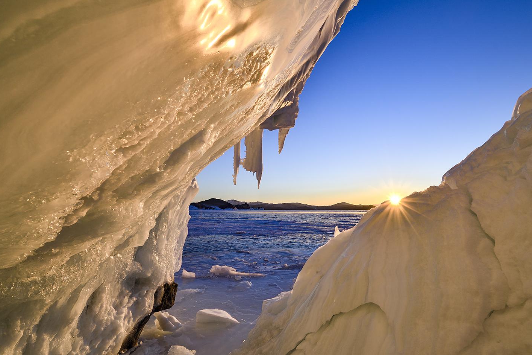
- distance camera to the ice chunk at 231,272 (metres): 3.746
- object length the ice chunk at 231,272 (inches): 27.6
